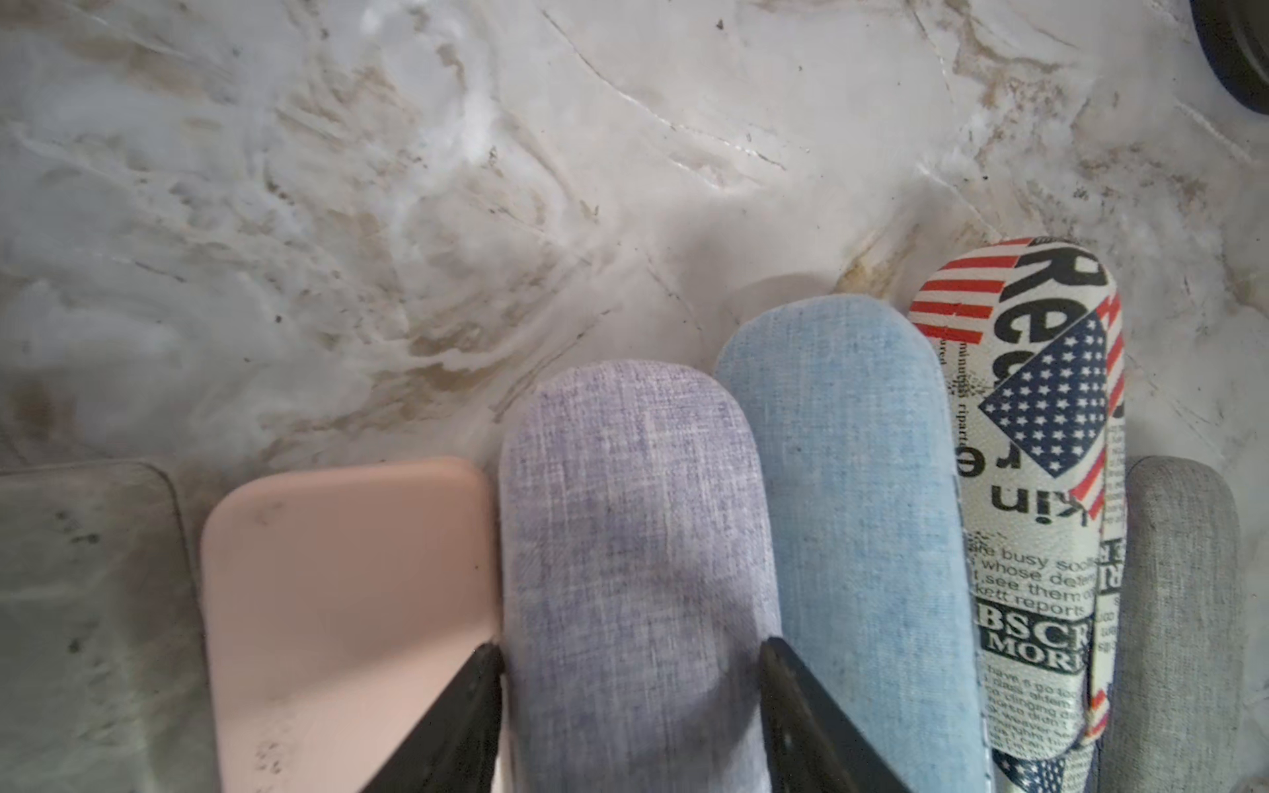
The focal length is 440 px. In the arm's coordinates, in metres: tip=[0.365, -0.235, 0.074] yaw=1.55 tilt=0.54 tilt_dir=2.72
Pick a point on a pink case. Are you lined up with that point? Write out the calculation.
Pink case: pixel (350, 560)
Spot straight below the gripper: (627, 664)
Offset right in the picture ≈ -0.064 m
Offset up in the picture ≈ 0.016 m
Picture right, in the arm's axes = (cos(yaw), sin(yaw)) = (cos(1.55), sin(1.55)) = (0.021, 1.000)
Picture up, in the arm's axes = (-sin(yaw), cos(yaw)) = (-1.000, 0.021)
Move = offset right × picture right + offset up × picture up = -0.064 × (0.021, 1.000) + 0.016 × (-1.000, 0.021) = (-0.017, -0.064) m
New position = tip + move = (0.365, -0.235) + (-0.017, -0.064) = (0.348, -0.299) m
Length of the move = √((-0.017)² + (-0.064)²) = 0.066 m
Lined up (within 0.02 m)? 0.066 ≥ 0.02, so no
